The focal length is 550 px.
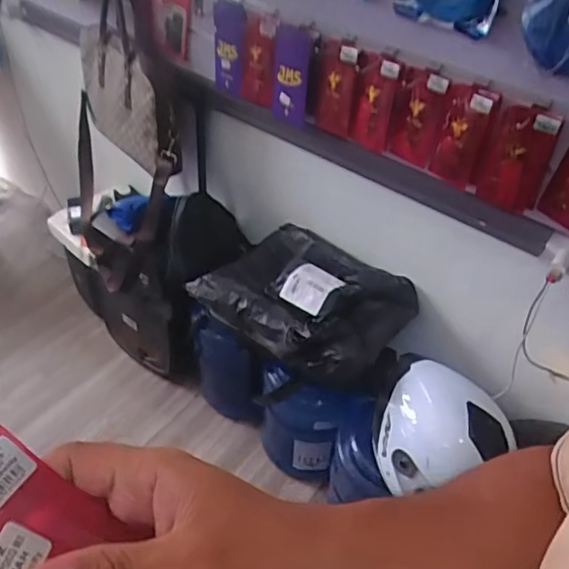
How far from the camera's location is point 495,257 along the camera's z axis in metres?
1.056

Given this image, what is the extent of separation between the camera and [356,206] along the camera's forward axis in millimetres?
1186

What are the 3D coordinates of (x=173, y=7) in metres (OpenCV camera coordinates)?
(-0.214, -0.535, 1.072)

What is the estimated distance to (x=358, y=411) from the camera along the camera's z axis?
4.150 feet

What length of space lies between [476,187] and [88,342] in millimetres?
1237

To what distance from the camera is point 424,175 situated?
3.349ft

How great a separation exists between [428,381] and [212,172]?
27.18 inches

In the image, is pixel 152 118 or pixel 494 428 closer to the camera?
pixel 494 428

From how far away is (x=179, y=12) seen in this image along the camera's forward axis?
1068mm

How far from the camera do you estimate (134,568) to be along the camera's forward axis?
214mm

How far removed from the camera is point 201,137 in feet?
4.160

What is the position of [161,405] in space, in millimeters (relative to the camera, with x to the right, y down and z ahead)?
(-350, 344, 1577)

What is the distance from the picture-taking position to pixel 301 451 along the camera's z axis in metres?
1.407

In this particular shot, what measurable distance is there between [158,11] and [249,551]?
3.642ft

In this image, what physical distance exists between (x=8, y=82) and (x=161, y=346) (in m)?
0.850

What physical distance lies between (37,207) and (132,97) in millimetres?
925

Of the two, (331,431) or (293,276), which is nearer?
(293,276)

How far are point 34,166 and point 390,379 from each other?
4.818 feet

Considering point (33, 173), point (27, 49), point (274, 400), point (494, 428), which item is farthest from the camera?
point (33, 173)

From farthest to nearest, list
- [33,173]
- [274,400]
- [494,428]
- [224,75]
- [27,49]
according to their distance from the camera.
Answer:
1. [33,173]
2. [27,49]
3. [274,400]
4. [224,75]
5. [494,428]

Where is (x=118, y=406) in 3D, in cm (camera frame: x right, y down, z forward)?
(-45.3, 33.2, 151.5)

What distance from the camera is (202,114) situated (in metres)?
1.227

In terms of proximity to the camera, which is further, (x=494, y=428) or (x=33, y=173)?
(x=33, y=173)
